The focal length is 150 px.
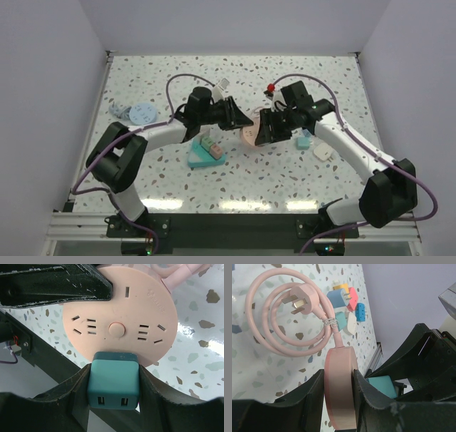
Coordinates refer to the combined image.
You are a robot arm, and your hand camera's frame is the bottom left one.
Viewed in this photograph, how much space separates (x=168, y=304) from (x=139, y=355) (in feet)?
0.179

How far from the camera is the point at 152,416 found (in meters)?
0.081

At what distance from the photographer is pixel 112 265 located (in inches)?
4.08

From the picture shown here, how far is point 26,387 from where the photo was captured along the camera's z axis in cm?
57.7

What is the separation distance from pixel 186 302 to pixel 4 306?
22.0 cm

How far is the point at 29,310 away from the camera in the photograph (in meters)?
0.414

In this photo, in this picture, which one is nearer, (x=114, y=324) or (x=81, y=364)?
(x=114, y=324)

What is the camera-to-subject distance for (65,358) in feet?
1.344

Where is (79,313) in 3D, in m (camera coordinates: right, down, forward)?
(-0.028, -0.029, 0.129)

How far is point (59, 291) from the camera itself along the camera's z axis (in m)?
0.109

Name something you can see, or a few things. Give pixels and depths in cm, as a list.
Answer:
- round pink socket (121,320): 12.6 cm
- teal square plug (113,369): 12.1 cm

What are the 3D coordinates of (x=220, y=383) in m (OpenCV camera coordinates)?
(0.176, 0.057, 0.235)

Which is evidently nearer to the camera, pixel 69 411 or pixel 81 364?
pixel 69 411

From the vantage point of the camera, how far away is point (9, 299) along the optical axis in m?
0.109

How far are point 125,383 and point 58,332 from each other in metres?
0.318

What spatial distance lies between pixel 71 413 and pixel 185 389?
0.254 m

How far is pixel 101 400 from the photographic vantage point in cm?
11.8

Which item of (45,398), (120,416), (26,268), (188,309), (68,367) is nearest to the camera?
(45,398)
